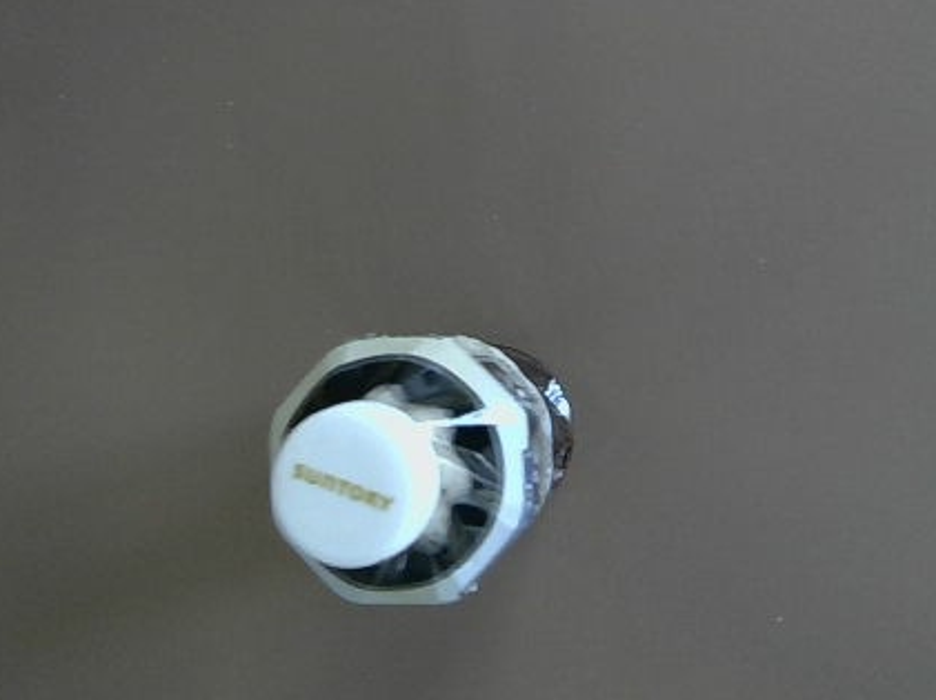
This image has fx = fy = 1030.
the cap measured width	3.2 cm
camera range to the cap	19.8 cm
